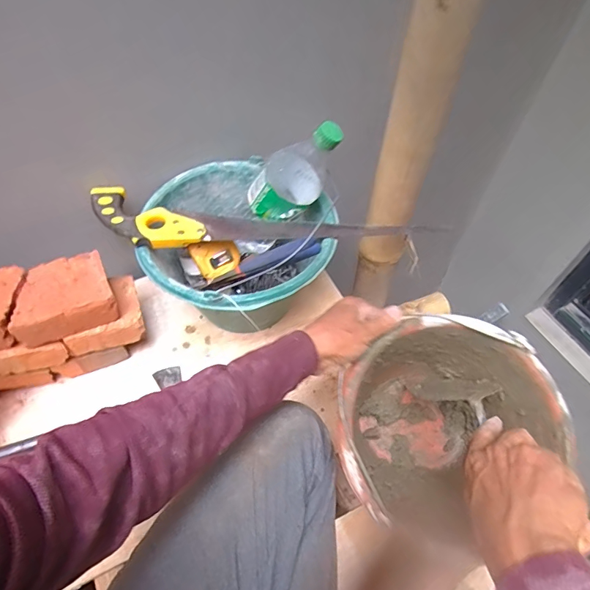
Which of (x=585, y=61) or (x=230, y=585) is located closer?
(x=230, y=585)

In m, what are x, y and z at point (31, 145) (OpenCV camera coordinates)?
(-0.316, -0.179, 0.500)

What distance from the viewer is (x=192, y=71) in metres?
0.49

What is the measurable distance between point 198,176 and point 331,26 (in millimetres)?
299

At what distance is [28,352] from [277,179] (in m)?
0.40

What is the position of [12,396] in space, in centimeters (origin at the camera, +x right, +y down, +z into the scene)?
(-41.6, 14.9, 61.4)

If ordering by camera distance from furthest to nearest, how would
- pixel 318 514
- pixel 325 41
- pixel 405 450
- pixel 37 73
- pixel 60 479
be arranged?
pixel 325 41, pixel 405 450, pixel 318 514, pixel 37 73, pixel 60 479

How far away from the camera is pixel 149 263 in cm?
55.1

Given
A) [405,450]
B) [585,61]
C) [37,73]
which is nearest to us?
[37,73]

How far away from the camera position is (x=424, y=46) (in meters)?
0.43

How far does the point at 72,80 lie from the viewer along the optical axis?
1.361ft

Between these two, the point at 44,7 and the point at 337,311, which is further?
the point at 337,311

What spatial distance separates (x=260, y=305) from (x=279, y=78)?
347mm

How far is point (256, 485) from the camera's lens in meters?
0.43

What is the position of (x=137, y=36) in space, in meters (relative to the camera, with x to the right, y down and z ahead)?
(-0.146, -0.241, 0.388)

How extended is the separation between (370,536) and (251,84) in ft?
2.06

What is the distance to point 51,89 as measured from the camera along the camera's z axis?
417 millimetres

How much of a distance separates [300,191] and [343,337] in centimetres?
22.9

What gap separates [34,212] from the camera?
615mm

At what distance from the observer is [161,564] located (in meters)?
0.40

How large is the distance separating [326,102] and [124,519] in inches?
26.48

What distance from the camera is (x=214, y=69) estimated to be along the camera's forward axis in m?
0.53

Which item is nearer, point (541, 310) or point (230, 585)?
point (230, 585)
